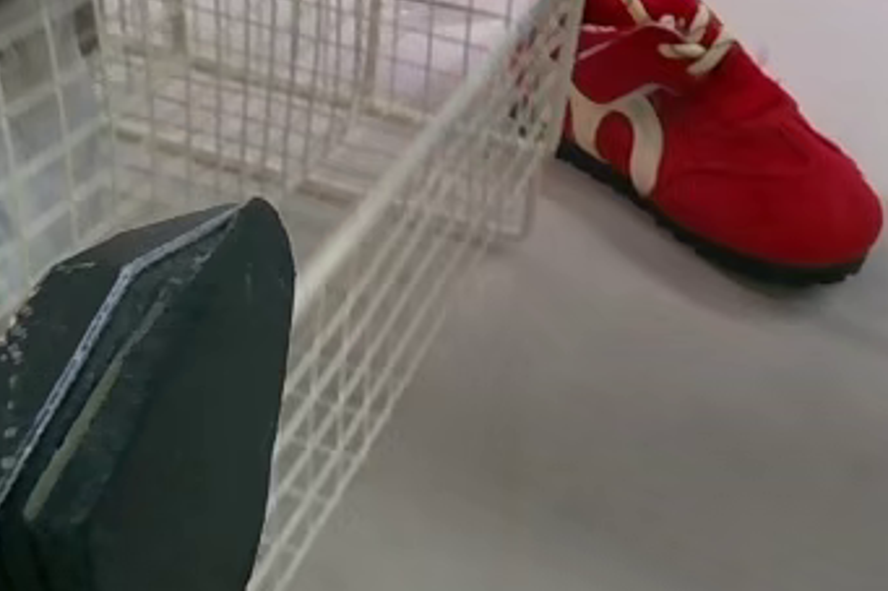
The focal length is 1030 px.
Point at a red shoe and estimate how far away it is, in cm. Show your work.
Position in the image: (675, 121)
Edge pixels: (658, 217), (758, 71)
Size in the image = √((758 − 658)² + (217 − 71)²) = 177 px
Actual size ≈ 6.5 cm
Depth = focal length × actual size / size in the image = 1030 × 6.5 / 177 = 37.8 cm
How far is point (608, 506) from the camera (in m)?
0.258
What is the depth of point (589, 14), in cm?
38.9
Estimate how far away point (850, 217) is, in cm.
34.0
